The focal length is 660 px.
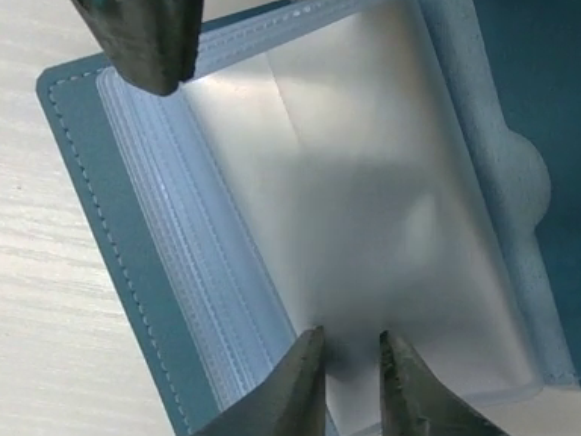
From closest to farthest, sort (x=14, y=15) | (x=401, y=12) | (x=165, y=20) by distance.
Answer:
(x=165, y=20)
(x=401, y=12)
(x=14, y=15)

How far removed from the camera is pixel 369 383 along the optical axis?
0.477ft

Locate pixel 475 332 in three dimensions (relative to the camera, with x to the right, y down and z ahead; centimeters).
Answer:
(4.1, 2.5, 13.9)

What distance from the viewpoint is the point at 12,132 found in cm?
15.6

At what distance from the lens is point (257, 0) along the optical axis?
153 mm

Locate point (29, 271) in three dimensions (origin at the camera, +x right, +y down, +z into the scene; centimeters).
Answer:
(-6.0, 1.3, 15.9)

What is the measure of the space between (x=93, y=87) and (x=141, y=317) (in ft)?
0.171

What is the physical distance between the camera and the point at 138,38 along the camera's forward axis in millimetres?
75

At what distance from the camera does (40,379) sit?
16.1 cm

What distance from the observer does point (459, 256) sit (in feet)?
0.448

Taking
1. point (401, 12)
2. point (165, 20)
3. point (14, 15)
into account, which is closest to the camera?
point (165, 20)

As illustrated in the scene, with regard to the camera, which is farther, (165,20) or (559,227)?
(559,227)

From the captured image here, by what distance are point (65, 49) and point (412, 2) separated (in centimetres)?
7.7

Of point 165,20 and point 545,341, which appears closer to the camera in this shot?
point 165,20

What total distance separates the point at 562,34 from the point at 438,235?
0.150 ft

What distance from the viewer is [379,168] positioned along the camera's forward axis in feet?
0.444

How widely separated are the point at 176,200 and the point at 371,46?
0.175 ft

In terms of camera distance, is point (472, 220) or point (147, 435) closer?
point (472, 220)

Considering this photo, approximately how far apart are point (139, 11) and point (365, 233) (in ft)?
0.256

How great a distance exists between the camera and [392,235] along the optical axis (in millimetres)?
137

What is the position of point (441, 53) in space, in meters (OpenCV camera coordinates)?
(0.032, -0.035, 0.139)

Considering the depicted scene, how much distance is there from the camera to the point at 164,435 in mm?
162

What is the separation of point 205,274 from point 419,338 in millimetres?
50
